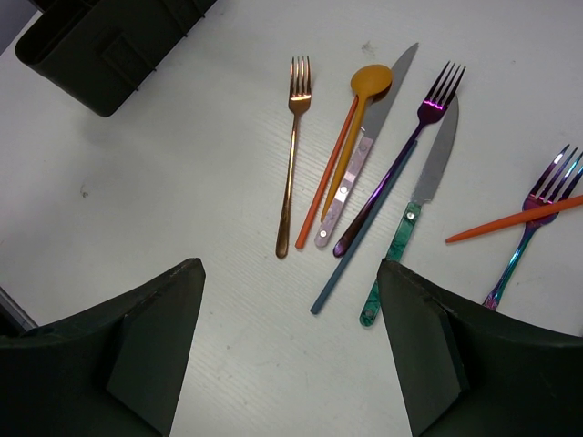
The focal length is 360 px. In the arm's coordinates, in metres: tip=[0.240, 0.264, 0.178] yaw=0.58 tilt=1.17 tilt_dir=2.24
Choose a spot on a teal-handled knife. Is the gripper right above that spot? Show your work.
Teal-handled knife: at (428, 182)
Where the gripper would land: (334, 301)
Offset right in the picture ≈ 0.089 m
Offset up in the picture ≈ 0.102 m
Picture right, in the arm's axes = (cos(yaw), sin(yaw)) = (cos(0.58), sin(0.58)) = (0.836, 0.548)
Picture up, in the arm's axes = (-sin(yaw), cos(yaw)) = (-0.548, 0.836)
Move = offset right · picture right + offset up · picture up = 0.089 · (0.836, 0.548) + 0.102 · (-0.548, 0.836) = (0.019, 0.134) m
Target = tip + move = (0.240, 0.264) + (0.019, 0.134) = (0.259, 0.398) m
Distance to move = √(0.019² + 0.134²) = 0.135 m
Lined up (within 0.02 m)? 0.135 ≥ 0.02, so no
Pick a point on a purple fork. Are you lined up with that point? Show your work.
Purple fork: at (434, 106)
Where the gripper would land: (334, 301)
Offset right in the picture ≈ 0.104 m
Offset up in the picture ≈ 0.178 m
Picture right, in the arm's axes = (cos(yaw), sin(yaw)) = (cos(0.58), sin(0.58)) = (0.836, 0.548)
Picture up, in the arm's axes = (-sin(yaw), cos(yaw)) = (-0.548, 0.836)
Move = offset right · picture right + offset up · picture up = 0.104 · (0.836, 0.548) + 0.178 · (-0.548, 0.836) = (-0.011, 0.206) m
Target = tip + move = (0.240, 0.264) + (-0.011, 0.206) = (0.229, 0.470) m
Distance to move = √((-0.011)² + 0.206²) = 0.206 m
Lined up (within 0.02 m)? 0.206 ≥ 0.02, so no
